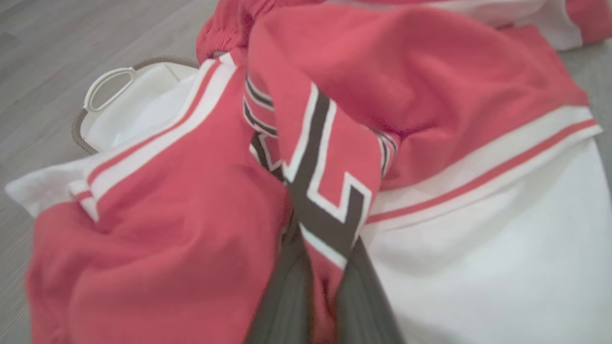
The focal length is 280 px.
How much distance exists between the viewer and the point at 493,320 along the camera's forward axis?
0.07m

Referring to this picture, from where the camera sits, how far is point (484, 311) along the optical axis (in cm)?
7.7

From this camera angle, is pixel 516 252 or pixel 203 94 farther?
pixel 203 94

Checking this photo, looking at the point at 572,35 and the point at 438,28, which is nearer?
the point at 438,28

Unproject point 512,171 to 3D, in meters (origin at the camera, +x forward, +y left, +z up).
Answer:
(0.089, -0.071, 0.000)

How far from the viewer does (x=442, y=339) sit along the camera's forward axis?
0.08 m

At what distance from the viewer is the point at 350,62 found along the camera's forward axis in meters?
0.10

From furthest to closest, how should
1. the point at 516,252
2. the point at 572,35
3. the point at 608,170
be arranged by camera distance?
the point at 572,35
the point at 608,170
the point at 516,252

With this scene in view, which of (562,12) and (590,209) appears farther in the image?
(562,12)

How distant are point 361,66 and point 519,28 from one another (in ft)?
0.30

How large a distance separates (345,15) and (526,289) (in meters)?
0.12

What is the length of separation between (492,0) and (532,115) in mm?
59

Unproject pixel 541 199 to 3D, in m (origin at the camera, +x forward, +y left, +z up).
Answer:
(0.096, -0.089, -0.010)

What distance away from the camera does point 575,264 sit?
0.265ft

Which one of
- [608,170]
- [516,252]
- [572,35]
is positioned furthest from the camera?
[572,35]

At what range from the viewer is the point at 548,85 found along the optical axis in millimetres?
103

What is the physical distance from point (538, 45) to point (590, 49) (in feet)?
0.23

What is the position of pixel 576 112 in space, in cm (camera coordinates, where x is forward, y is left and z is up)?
(11.2, -12.1, 2.7)

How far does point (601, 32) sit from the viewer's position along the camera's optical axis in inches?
5.51

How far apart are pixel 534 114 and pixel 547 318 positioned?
0.07m

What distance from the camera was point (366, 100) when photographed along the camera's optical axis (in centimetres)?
10.1

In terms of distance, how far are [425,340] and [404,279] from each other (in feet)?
0.06

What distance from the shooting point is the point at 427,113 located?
0.334ft
